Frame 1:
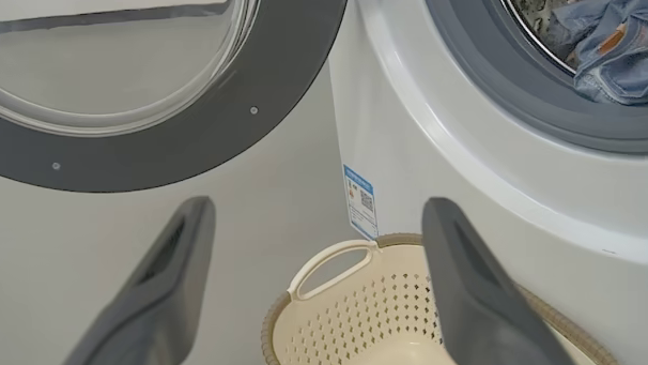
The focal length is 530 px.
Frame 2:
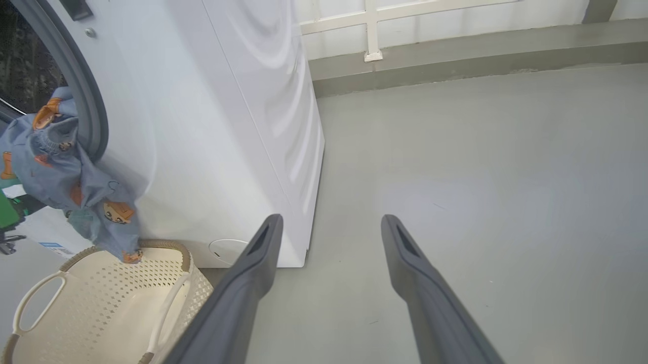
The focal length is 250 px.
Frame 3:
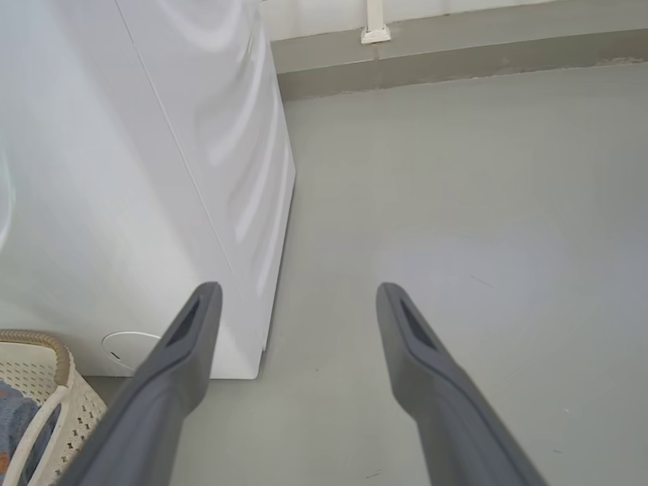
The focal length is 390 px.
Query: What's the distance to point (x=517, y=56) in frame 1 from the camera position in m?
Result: 0.444 metres
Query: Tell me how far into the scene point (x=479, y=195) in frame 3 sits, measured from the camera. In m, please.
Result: 0.622 metres
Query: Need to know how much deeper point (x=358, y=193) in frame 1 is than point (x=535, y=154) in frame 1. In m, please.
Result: 0.258 metres
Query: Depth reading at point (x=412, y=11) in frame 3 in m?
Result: 0.979 metres
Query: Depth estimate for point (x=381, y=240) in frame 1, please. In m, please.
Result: 0.551 metres
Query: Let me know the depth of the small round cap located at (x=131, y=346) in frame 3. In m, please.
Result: 0.386 metres
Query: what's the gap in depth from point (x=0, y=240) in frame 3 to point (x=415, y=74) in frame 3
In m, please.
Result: 0.608 metres
